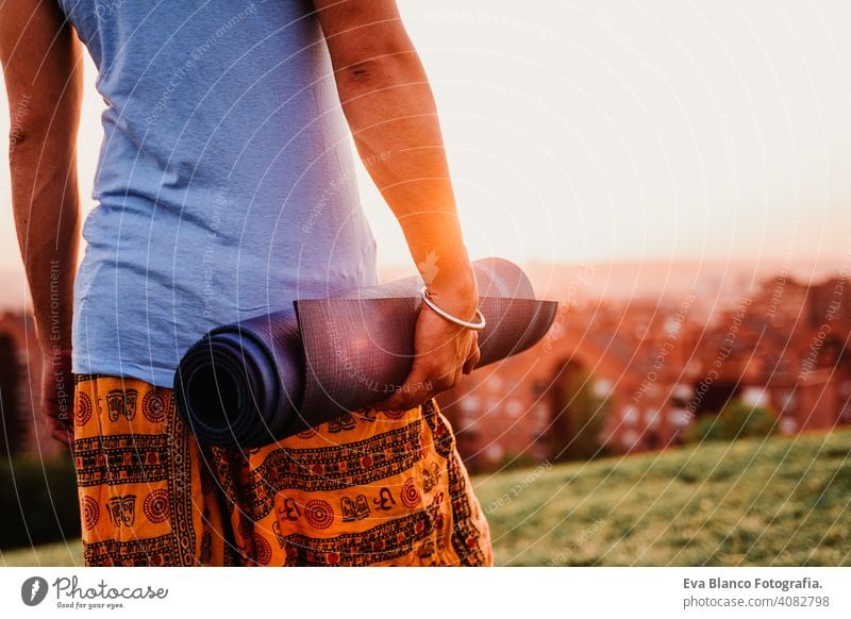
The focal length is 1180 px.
Need the silver bracelet's length. Answer in millimetres. 75 millimeters
Can you tell how far the rolled yoga mat is from the camera? Answer in millimetres. 1132 millimeters
How far from the camera would you say the orange printed trousers is? Answer in millimetres. 1220 millimeters
